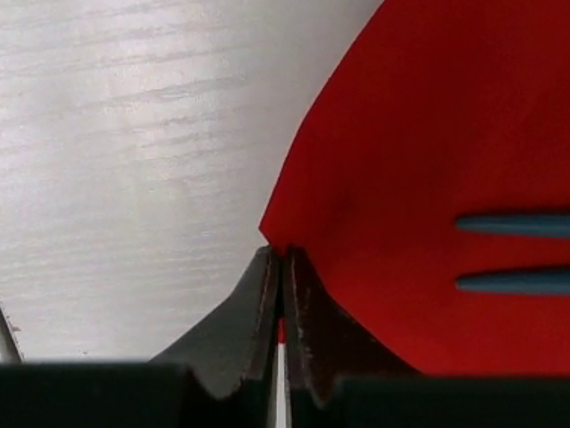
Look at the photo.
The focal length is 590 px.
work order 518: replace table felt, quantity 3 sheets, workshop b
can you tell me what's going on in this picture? a dark gripper is at the edge of a red sheet of cloth or similar material on a pale wood-grained surface, with two slim blue-grey sticks lying over the red on the right.
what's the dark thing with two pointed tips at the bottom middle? the gripper's jaws
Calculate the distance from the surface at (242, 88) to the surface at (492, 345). 10.2 centimeters
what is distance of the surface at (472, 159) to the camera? 14.7 centimeters
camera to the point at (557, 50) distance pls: 13.4 centimeters
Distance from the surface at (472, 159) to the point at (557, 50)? 3.2 centimeters
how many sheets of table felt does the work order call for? 3 sheets
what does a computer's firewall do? it filters network traffic to block unwanted connections.
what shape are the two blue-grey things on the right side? they're long and thin, narrowing toward their left ends.
